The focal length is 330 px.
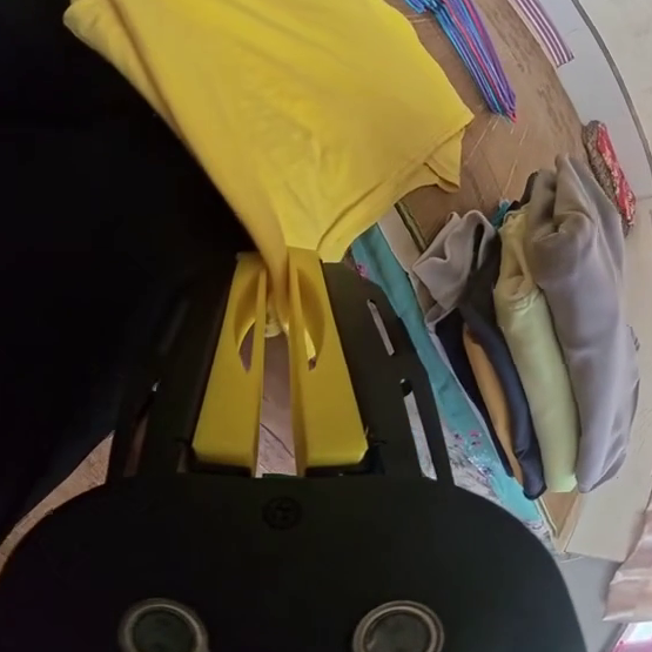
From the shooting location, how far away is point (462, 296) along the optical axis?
30.4 cm

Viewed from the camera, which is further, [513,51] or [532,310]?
[513,51]

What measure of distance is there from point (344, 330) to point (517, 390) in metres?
0.273

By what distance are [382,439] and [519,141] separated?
78.4cm

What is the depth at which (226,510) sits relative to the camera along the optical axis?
0.050 meters

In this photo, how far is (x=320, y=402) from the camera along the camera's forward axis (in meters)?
0.074

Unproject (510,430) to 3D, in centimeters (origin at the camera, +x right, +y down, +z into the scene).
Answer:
(21.0, 12.5, 34.5)

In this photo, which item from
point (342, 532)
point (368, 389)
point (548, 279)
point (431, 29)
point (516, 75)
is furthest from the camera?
point (516, 75)

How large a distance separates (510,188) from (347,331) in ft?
1.918

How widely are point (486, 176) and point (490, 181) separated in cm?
1.2

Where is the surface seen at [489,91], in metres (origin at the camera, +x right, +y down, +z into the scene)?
(0.320, -0.407, 0.468)

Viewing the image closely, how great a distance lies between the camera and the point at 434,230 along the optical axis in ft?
1.155

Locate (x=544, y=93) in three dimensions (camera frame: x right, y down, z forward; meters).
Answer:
(0.858, -0.792, 0.881)

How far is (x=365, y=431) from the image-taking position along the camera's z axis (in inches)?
2.78

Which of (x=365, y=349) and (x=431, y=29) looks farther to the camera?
(x=431, y=29)

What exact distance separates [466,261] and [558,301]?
139 mm

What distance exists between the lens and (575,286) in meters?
0.195

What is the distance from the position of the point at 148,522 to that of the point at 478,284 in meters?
0.324

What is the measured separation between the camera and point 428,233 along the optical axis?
345mm

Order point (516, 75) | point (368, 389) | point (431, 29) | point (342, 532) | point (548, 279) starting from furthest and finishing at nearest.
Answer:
point (516, 75), point (431, 29), point (548, 279), point (368, 389), point (342, 532)

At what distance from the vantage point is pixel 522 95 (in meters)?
0.682

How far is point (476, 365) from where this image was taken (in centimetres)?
30.5
